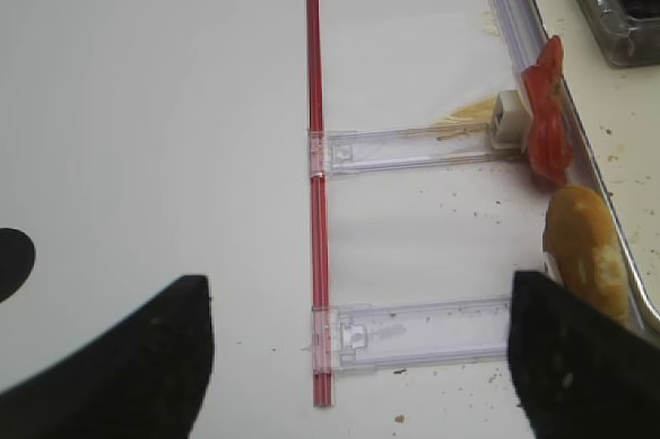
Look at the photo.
fingertips → the tray located at (643, 124) = 14.2 inches
